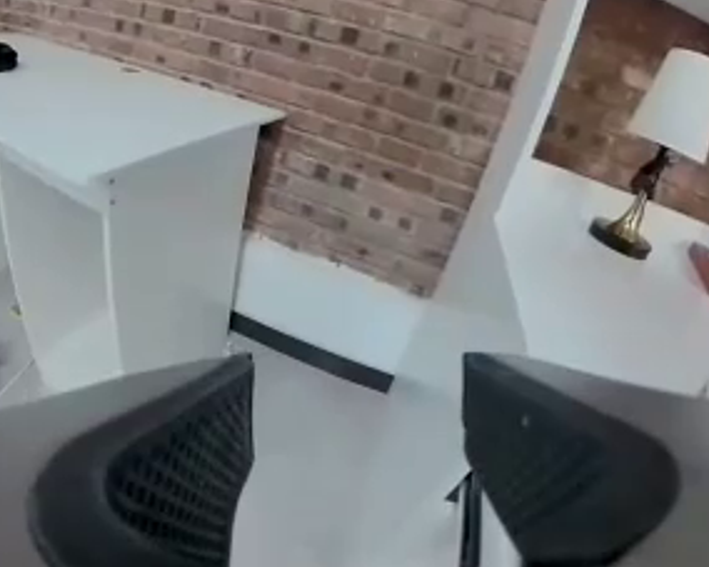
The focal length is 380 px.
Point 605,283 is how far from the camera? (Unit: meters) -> 0.516 m
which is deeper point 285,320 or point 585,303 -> Point 285,320
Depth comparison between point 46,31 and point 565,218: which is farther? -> Point 46,31
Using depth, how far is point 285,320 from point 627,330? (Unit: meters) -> 0.979 m
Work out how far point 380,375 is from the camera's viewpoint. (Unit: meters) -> 1.240 m
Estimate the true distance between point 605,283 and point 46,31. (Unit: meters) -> 1.788 m
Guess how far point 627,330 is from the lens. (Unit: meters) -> 0.426 m
